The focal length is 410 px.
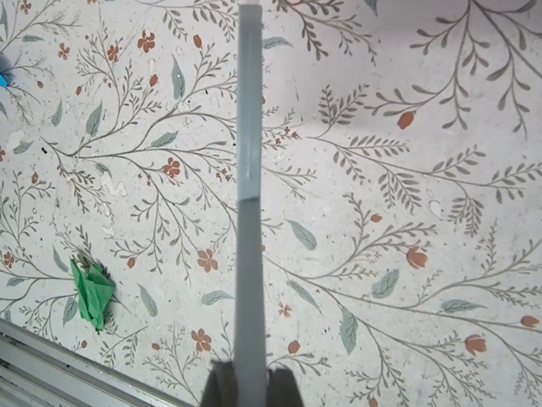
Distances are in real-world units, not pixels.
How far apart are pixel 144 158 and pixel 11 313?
9.77 inches

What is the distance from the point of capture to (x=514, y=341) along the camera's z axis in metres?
0.252

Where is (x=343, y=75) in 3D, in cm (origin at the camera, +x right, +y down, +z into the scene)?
(4.6, -7.7, 25.9)

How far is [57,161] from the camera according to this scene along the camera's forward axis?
1.232 ft

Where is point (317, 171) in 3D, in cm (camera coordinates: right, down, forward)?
(3.1, -2.1, 27.8)

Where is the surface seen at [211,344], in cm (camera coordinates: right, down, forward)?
(-4.9, 10.4, 34.0)

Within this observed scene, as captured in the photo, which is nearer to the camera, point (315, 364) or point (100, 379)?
point (315, 364)

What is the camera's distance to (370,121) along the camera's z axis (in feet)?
0.849

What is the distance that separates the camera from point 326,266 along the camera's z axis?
28.9cm

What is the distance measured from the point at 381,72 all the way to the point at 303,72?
0.050m

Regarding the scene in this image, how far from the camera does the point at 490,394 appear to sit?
0.263m

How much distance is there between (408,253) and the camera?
0.266 m

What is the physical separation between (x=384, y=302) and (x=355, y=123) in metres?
0.110

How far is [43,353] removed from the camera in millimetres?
432

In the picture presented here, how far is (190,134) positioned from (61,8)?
0.168m

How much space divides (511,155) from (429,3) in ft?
0.304

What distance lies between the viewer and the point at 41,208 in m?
0.395

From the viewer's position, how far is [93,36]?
1.094 ft

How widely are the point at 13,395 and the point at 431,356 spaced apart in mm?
435

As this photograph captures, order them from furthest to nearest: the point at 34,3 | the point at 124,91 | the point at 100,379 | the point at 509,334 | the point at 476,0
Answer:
the point at 100,379
the point at 34,3
the point at 124,91
the point at 509,334
the point at 476,0

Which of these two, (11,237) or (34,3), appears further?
(11,237)

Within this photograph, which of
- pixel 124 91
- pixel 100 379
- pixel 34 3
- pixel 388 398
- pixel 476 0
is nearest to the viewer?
pixel 476 0

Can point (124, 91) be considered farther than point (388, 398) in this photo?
Yes
